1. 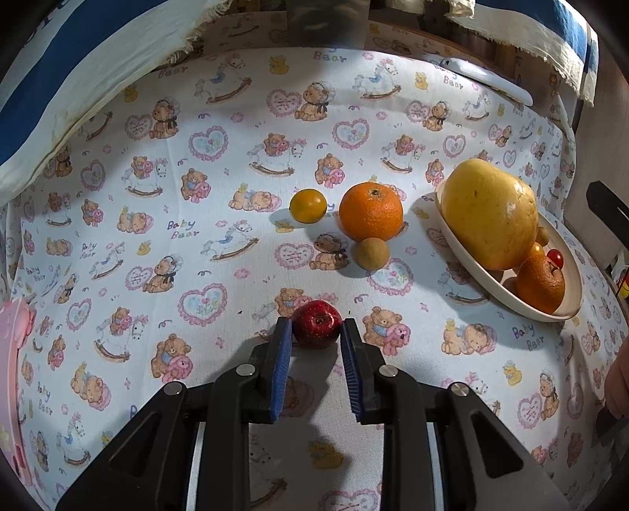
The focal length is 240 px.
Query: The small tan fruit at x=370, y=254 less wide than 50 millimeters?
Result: yes
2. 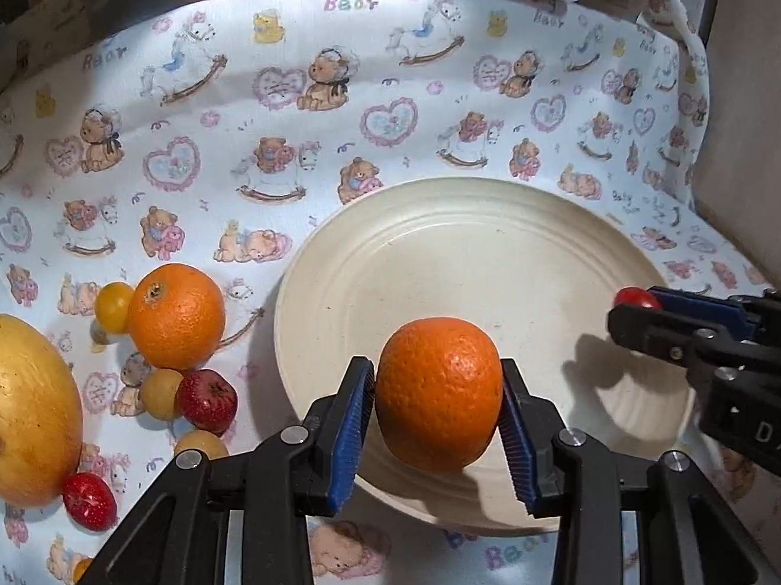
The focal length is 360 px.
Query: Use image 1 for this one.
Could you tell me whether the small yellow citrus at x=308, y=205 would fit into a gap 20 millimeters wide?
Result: no
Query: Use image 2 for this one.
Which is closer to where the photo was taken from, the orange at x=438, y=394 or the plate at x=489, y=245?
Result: The orange is closer to the camera.
